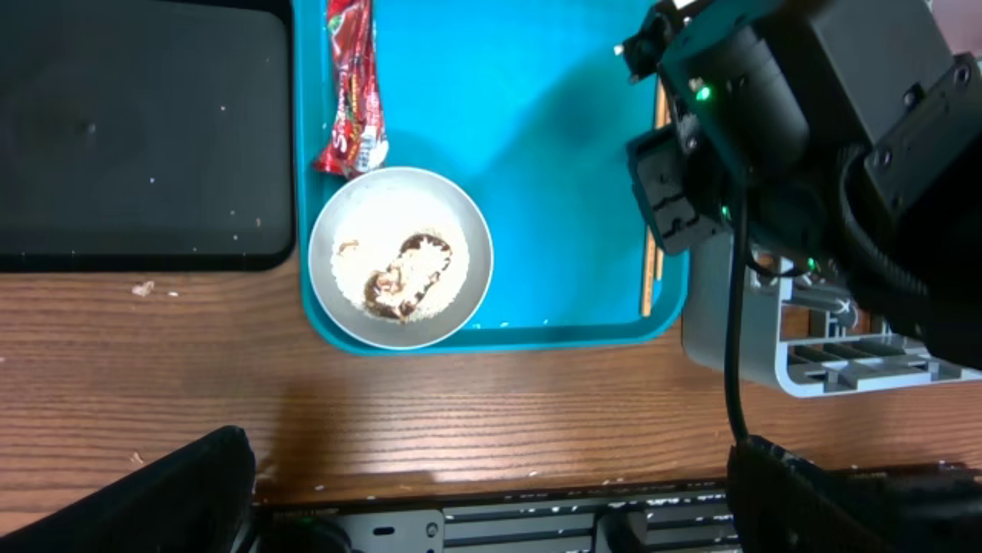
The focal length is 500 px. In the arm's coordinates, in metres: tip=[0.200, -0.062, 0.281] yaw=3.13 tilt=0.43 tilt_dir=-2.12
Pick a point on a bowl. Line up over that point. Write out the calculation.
Bowl: pixel (401, 183)
Going straight down, the gripper lands at: (404, 293)
Error right in the image: about -0.002 m
Error up in the image: about 0.075 m
Image right, in the arm's axes = (cos(yaw), sin(yaw)) = (cos(3.13), sin(3.13)) = (-1.000, 0.012)
Image up, in the arm's axes = (-sin(yaw), cos(yaw)) = (-0.012, -1.000)
Move = error right * image right + error up * image up = -0.002 * (-1.000, 0.012) + 0.075 * (-0.012, -1.000) = (0.001, -0.075) m
Goal = tip + move = (0.200, -0.062) + (0.001, -0.075) = (0.201, -0.137) m
Length of the move = sqrt(0.001^2 + (-0.075)^2) = 0.075 m
Lined up to begin with (within 0.02 m)? 0.075 >= 0.02, so no
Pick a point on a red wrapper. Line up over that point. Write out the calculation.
Red wrapper: pixel (356, 151)
Going straight down, the gripper lands at: (404, 293)
Error right in the image: about -0.031 m
Error up in the image: about 0.094 m
Image right, in the arm's axes = (cos(yaw), sin(yaw)) = (cos(3.13), sin(3.13)) = (-1.000, 0.012)
Image up, in the arm's axes = (-sin(yaw), cos(yaw)) = (-0.012, -1.000)
Move = error right * image right + error up * image up = -0.031 * (-1.000, 0.012) + 0.094 * (-0.012, -1.000) = (0.030, -0.094) m
Goal = tip + move = (0.200, -0.062) + (0.030, -0.094) = (0.230, -0.156) m
Length of the move = sqrt(0.030^2 + (-0.094)^2) = 0.099 m
Lined up to begin with (within 0.02 m)? 0.099 >= 0.02, so no
